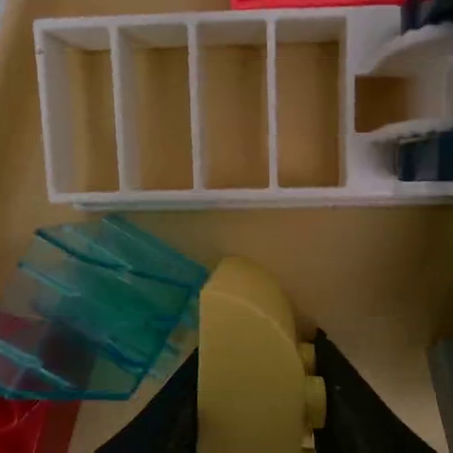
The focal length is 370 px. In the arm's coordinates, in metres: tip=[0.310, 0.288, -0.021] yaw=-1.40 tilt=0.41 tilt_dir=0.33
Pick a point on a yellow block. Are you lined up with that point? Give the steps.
Yellow block: pixel (249, 372)
Where the gripper would land: (264, 363)
Gap right in the image ≈ 0.000 m
Gap up in the image ≈ 0.009 m, after correcting for the viewing angle (in raw pixels, the point is below the landing spot)
Image right, in the arm's axes = (cos(yaw), sin(yaw)) = (cos(-1.40), sin(-1.40)) = (0.170, -0.985)
Image up, in the arm's axes = (-sin(yaw), cos(yaw)) = (0.985, 0.170)
Move = gap right × image right + gap up × image up = 0.000 × (0.170, -0.985) + 0.009 × (0.985, 0.170) = (0.009, 0.002) m
New position = tip + move = (0.310, 0.288) + (0.009, 0.002) = (0.319, 0.290) m
Length of the move = √(0.009² + 0.002²) = 0.009 m
Lined up (within 0.02 m)? 0.009 < 0.02, so yes
